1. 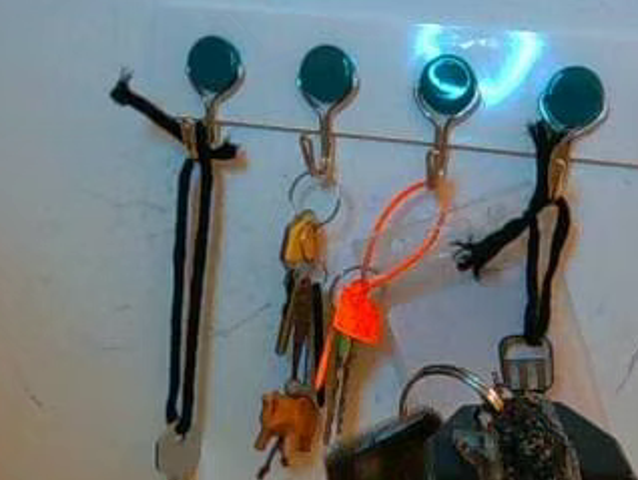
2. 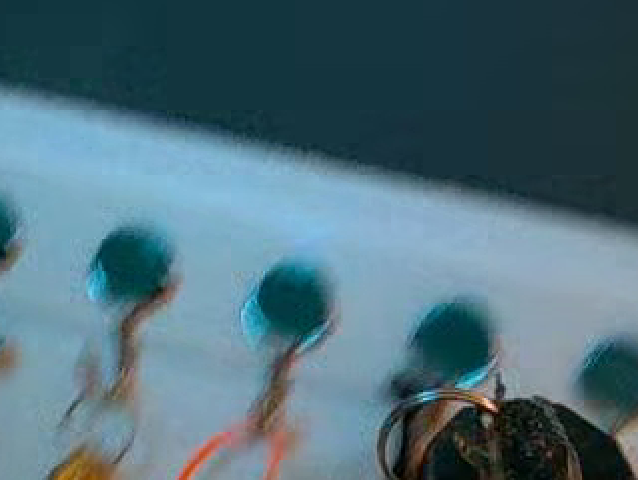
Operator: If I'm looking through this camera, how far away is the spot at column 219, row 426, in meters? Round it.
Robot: 0.20 metres
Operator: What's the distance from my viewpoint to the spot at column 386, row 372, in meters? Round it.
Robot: 0.20 metres
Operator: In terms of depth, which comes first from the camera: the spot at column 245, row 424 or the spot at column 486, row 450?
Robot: the spot at column 486, row 450
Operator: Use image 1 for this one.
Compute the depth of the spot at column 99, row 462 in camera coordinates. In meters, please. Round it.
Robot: 0.31 metres
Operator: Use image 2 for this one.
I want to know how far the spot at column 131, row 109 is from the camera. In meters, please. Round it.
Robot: 0.22 metres
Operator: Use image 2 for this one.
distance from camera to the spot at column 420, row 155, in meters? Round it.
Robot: 0.20 metres
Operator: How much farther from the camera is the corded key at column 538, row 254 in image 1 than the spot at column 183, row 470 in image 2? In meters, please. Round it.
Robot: 0.05 metres
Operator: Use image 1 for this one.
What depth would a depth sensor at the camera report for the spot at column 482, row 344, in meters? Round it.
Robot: 0.26 metres
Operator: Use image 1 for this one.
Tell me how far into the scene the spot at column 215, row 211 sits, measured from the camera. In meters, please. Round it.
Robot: 0.29 metres
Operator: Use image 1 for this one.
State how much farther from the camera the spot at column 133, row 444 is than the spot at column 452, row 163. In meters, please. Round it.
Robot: 0.04 metres
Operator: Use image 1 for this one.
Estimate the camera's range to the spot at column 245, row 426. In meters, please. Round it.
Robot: 0.29 metres
